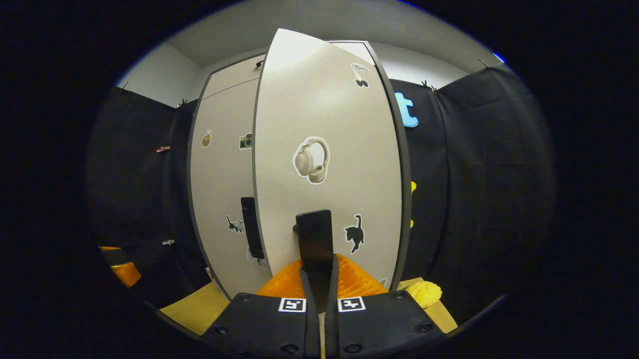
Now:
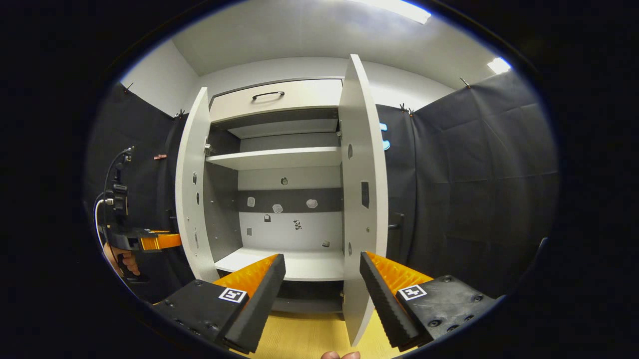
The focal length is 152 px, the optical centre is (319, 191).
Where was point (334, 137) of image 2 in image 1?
hidden
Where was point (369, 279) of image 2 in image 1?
on the gripper
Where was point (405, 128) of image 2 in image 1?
[431, 105]
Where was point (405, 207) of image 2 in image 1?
[437, 192]
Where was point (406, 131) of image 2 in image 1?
[432, 109]
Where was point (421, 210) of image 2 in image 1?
[452, 196]
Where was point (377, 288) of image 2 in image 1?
on the gripper
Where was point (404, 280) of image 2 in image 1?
on the gripper
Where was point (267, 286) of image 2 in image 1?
on the gripper
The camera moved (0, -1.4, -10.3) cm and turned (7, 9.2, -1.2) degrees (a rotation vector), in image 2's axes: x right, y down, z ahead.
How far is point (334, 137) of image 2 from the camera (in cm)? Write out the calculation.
In image 1: hidden, so can't triangulate
Depth by eye ≈ 61.1 cm
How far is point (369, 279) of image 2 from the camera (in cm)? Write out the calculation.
In image 1: it moves with the camera, so can't triangulate
Depth by eye ≈ 9.9 cm
